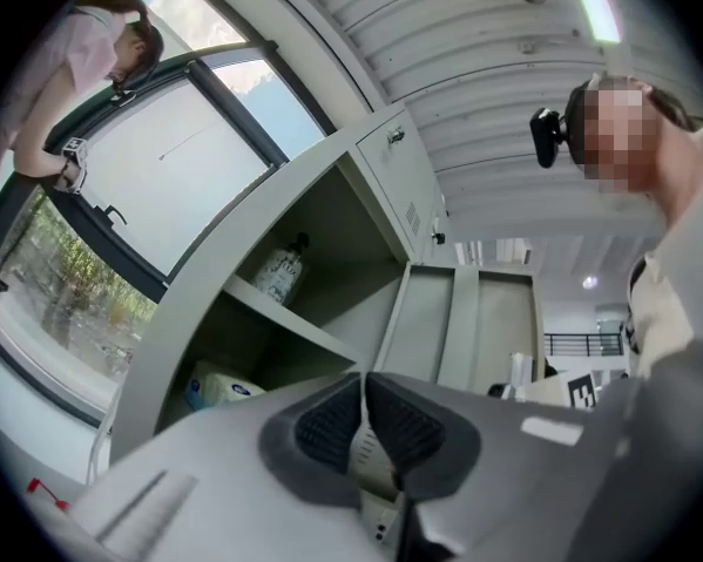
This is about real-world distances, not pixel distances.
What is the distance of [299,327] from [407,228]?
0.940 ft

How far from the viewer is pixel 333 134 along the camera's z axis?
197mm

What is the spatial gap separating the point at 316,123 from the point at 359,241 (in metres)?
1.351

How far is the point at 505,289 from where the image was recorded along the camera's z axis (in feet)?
0.832

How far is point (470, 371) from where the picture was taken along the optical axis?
8.15 inches

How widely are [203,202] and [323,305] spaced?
699mm

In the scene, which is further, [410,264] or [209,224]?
[209,224]

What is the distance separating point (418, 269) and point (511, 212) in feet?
5.702

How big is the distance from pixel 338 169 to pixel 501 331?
0.370 meters

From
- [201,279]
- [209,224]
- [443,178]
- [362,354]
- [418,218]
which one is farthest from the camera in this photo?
[443,178]

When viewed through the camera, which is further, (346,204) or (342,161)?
(346,204)

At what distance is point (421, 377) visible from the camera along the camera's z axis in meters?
0.233

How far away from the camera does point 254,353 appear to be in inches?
18.63

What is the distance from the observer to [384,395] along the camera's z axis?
0.278ft

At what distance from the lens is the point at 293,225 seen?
1.505 ft

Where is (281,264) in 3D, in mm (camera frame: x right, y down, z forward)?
(-124, -29, 302)

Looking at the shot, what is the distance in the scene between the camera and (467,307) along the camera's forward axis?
0.845 ft

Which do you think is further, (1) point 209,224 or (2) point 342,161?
(1) point 209,224

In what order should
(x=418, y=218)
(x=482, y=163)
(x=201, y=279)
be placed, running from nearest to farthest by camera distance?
1. (x=201, y=279)
2. (x=418, y=218)
3. (x=482, y=163)

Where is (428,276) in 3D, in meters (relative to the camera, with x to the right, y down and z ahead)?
(0.155, -0.010, 0.336)

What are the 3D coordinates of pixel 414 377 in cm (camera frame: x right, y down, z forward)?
(9.5, 14.6, 23.8)

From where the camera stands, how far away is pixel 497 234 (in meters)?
1.366

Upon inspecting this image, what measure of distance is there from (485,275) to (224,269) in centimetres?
37.8
